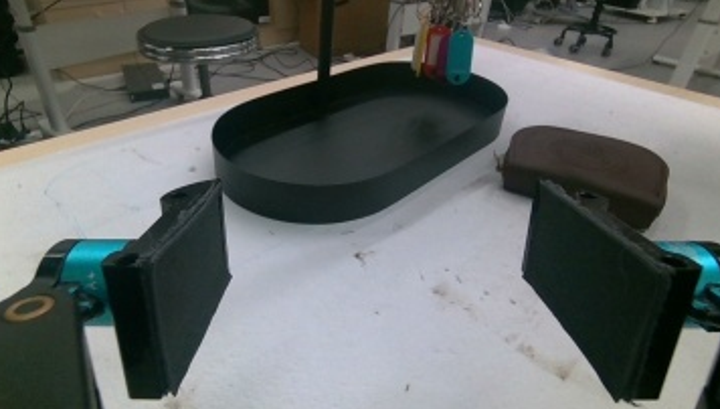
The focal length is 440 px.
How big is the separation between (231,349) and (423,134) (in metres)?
0.269

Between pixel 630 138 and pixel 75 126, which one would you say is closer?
pixel 630 138

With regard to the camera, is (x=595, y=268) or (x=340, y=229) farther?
(x=340, y=229)

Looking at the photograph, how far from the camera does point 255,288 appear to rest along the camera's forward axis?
237mm

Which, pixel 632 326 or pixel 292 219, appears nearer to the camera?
pixel 632 326

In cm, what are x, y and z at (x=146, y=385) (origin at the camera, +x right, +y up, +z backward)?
(-3.6, -3.1, -7.2)

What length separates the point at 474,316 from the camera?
0.231m

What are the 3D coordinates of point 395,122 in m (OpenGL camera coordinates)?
(0.033, 0.078, -0.421)

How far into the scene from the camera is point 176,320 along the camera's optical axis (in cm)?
7.7

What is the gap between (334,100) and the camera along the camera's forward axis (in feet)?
1.447

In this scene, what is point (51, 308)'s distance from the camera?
0.059m

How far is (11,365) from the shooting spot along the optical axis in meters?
0.049

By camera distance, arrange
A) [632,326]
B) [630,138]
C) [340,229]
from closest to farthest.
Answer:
[632,326], [340,229], [630,138]

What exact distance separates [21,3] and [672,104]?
176.2 centimetres

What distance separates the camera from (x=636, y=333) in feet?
0.247

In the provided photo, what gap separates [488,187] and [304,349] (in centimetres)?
19.7

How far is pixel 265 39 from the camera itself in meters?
2.753

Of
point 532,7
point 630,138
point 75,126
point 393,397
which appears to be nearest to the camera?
point 393,397

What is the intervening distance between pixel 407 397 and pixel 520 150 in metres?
0.215

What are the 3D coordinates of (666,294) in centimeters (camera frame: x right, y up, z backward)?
(4.7, -1.4, -7.0)

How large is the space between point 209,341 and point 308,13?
2735 mm

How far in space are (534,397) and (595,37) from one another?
12.696ft

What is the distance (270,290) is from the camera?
0.235 m
